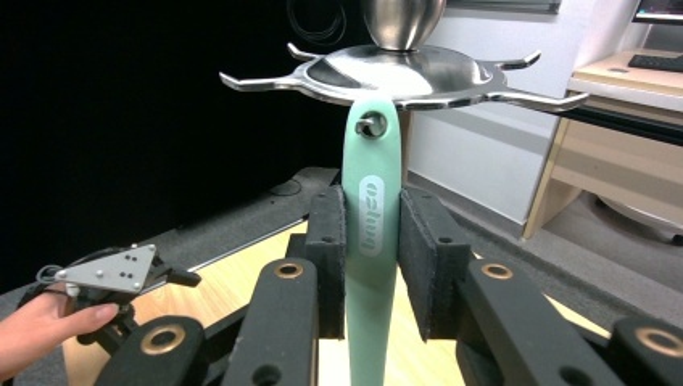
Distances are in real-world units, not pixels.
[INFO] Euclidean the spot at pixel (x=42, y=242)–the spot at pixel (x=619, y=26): 225 cm
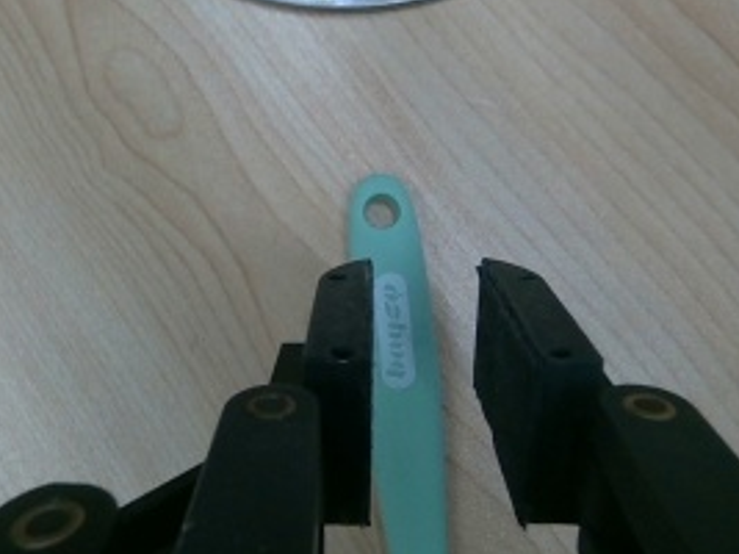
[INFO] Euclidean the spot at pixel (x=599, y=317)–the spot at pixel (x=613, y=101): 5 cm
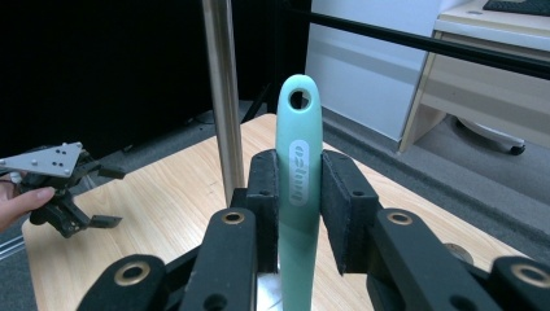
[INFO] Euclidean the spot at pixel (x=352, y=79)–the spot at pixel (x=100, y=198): 148 cm
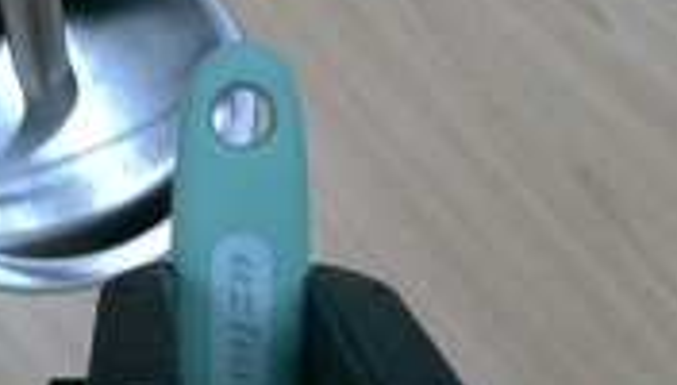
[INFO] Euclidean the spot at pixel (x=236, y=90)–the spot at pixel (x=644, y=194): 25 cm
